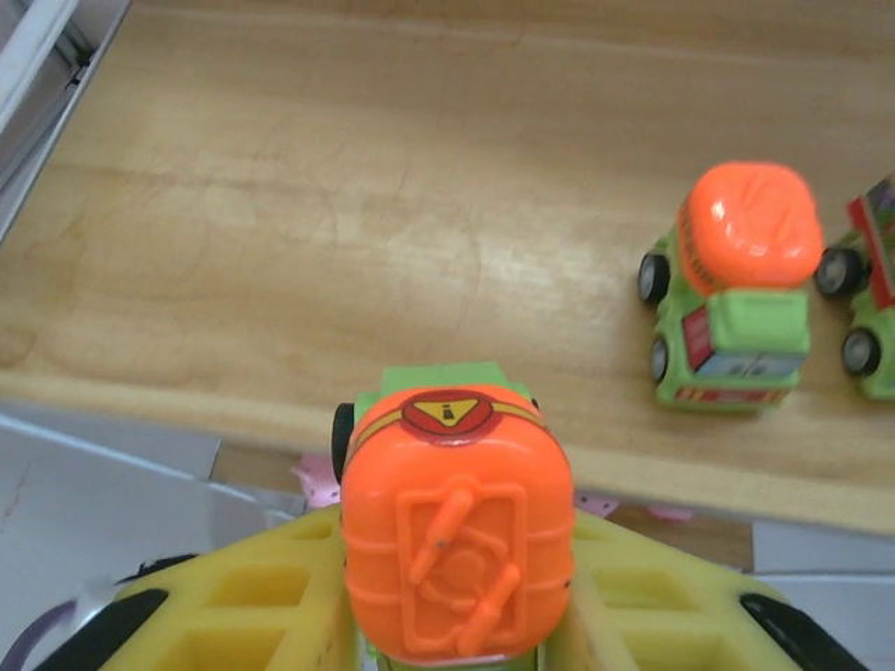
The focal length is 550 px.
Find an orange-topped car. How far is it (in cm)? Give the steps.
Location: (725, 276)
Edges: (730, 164), (730, 408)
Size in pixels = 408 - 164 = 244 px
True size ~ 5.5 cm
Depth = focal length * true size / size in pixels = 550 * 5.5 / 244 = 12.4 cm
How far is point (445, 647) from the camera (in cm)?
6.0
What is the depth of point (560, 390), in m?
0.136
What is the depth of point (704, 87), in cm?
17.4
